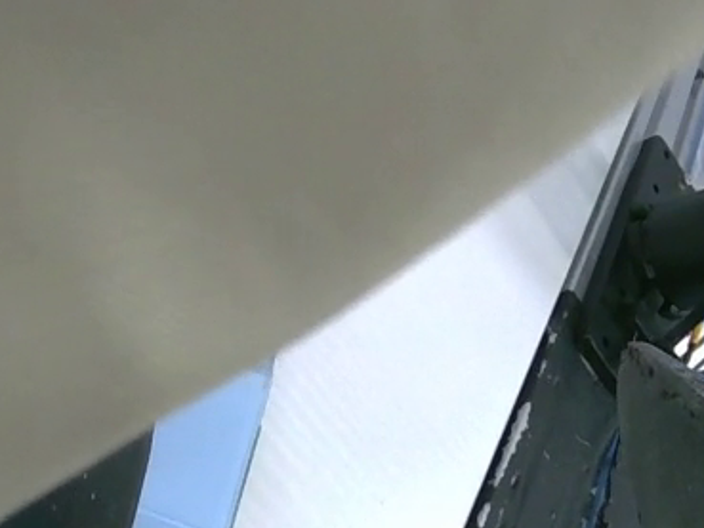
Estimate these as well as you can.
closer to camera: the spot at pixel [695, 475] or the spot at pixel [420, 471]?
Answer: spot at pixel [695, 475]
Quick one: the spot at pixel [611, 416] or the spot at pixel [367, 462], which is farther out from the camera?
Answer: spot at pixel [611, 416]
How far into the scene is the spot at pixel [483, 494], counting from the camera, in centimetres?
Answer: 32.7
